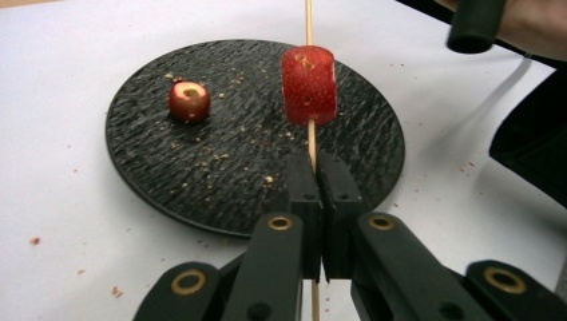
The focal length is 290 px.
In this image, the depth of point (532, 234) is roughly 7.7 in.
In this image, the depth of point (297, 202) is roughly 3.1 in.
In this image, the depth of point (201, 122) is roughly 8.4 in.
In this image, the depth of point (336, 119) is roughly 9.3 in.
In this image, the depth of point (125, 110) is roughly 7.7 in.
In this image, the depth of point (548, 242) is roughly 7.6 in.
